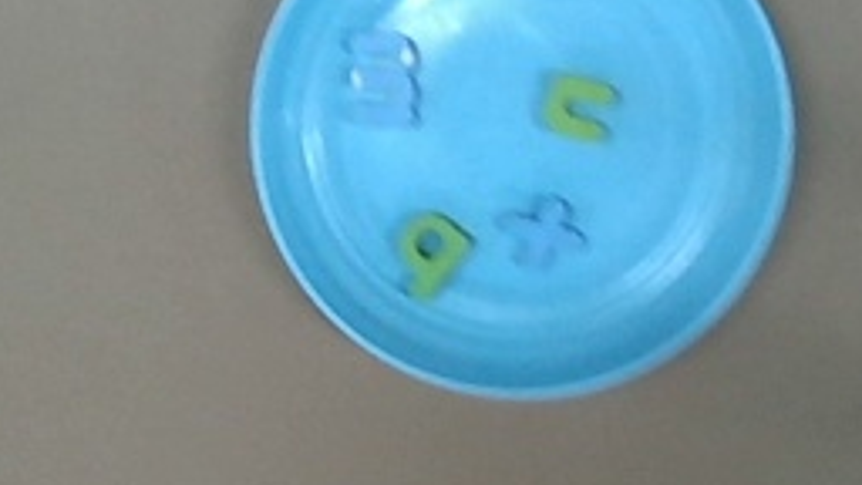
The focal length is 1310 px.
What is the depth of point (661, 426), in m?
0.523
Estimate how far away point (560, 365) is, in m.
0.502
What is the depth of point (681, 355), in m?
0.518
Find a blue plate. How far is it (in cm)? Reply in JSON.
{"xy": [523, 116], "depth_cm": 50.5}
